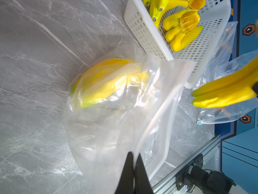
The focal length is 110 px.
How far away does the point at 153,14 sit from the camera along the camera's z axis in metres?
0.238

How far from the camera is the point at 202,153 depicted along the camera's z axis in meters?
0.539

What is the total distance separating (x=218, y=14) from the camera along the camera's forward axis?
362 mm

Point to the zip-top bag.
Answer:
(117, 126)

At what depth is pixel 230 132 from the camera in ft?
1.920

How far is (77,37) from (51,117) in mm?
162

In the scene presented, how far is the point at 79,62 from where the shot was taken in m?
0.239

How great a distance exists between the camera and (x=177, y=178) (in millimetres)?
442

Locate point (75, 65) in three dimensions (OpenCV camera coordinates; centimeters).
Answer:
(-11.3, -6.1, 23.6)

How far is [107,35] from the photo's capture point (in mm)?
263

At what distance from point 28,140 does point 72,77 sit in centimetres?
13.3

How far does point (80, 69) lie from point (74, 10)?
10.9cm

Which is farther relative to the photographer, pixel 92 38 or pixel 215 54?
pixel 215 54

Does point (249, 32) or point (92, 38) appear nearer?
point (92, 38)

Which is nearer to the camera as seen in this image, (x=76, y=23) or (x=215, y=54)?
(x=76, y=23)

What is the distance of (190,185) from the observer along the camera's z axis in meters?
0.502

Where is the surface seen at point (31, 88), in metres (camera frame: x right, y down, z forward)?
(-0.175, -0.014, 0.207)

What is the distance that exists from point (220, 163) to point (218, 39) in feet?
2.345
